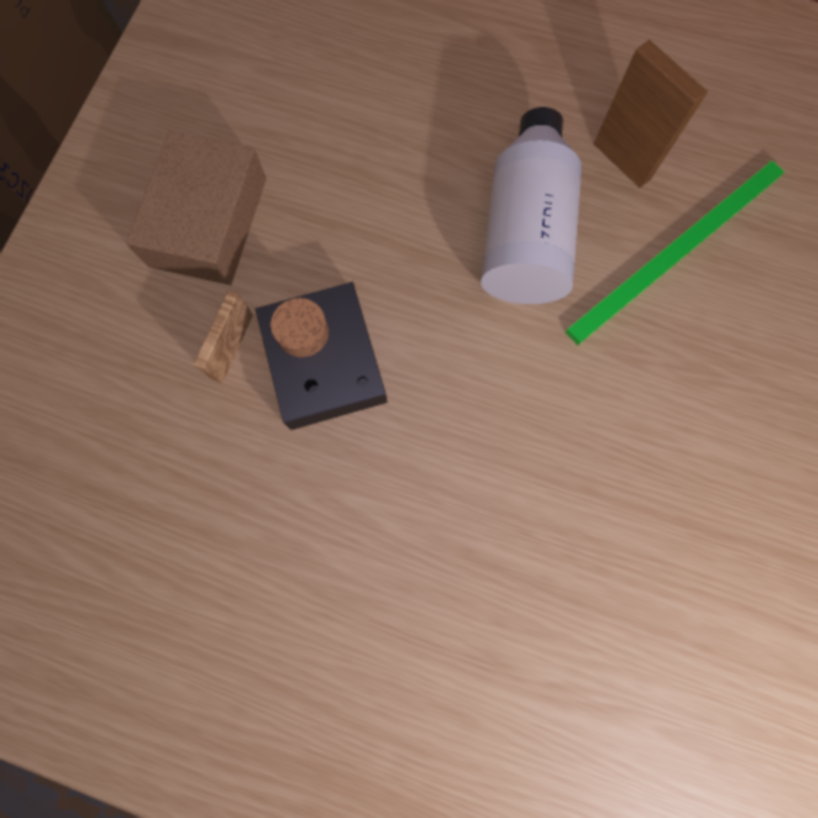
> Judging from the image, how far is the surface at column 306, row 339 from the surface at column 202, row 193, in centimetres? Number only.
13
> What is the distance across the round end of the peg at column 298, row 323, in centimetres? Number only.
3
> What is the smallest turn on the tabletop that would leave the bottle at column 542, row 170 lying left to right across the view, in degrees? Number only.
82
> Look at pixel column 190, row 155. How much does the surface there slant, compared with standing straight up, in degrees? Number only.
90
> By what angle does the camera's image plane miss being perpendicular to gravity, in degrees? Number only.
13
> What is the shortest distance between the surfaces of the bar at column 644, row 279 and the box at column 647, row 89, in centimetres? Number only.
5
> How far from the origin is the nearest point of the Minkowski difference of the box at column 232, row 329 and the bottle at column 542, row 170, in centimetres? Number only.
16
